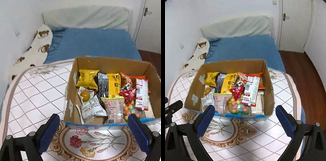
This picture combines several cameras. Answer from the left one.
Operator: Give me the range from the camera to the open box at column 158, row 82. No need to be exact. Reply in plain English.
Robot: Along the camera's viewing axis, the open box at column 158, row 82 is 27 centimetres out.
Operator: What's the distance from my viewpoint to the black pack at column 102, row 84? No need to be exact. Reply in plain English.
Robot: Relative to the camera, the black pack at column 102, row 84 sits at a depth of 34 centimetres.
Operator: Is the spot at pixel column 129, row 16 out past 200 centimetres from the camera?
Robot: Nope.
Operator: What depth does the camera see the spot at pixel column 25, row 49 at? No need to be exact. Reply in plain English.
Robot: The distance from the camera to the spot at pixel column 25, row 49 is 105 centimetres.
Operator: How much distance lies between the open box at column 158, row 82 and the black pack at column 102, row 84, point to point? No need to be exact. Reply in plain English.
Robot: From the open box at column 158, row 82 to the black pack at column 102, row 84 it is 22 centimetres.
